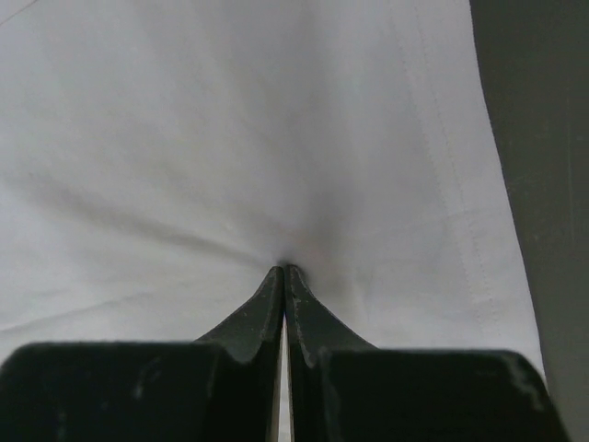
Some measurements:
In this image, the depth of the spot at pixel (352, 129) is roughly 12.4 cm.
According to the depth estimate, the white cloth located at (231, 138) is 13.2 cm from the camera.
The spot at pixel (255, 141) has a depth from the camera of 13.1 cm.
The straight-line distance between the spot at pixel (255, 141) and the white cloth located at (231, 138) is 0.9 cm.
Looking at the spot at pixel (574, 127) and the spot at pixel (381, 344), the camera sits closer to the spot at pixel (574, 127).
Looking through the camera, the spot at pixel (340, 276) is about 14.8 cm away.
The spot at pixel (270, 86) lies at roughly 12.3 cm from the camera.
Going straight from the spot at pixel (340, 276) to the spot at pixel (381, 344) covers 3.9 cm.
